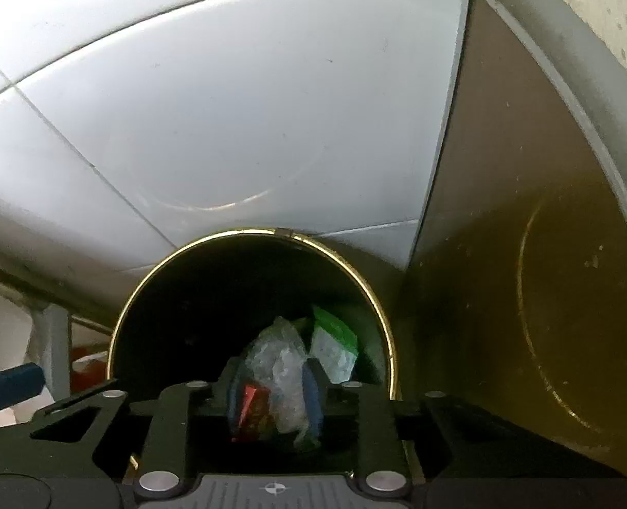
How far away does the bin at <153, 281> sit from the point where this was shot? Reply in plain English. Answer: The distance between the lens and the bin at <153, 281> is 290 millimetres.
How far away does pixel <411, 114> sit from the point where this was shot? Reply in plain English. Answer: The distance between the lens and pixel <411, 114> is 213 millimetres.
How far away does the tiled wall at <225, 111> sit from the point where this was shot? Reply in plain English. Answer: The distance between the lens and the tiled wall at <225, 111> is 195 millimetres.
How far away does pixel <338, 13> sit from the point where this was shot? Reply in plain English. Answer: The distance between the lens and pixel <338, 13> is 149 millimetres.
How far away does pixel <544, 11> sit from the point where this was shot? Reply in plain English. Answer: The distance between the lens and pixel <544, 11> is 80 millimetres.
How far away does pixel <539, 482> sit from the point where this was shot? Reply in plain English. Answer: The distance between the lens and pixel <539, 482> is 50 millimetres.
Looking at this photo, is pixel <404, 6> farther from the camera than pixel <343, 353>? Answer: No.
Measure the bin at <153, 281> to pixel <338, 13>, straight line. Reply in plain English. Answer: As the crow flies, the bin at <153, 281> to pixel <338, 13> is 238 millimetres.
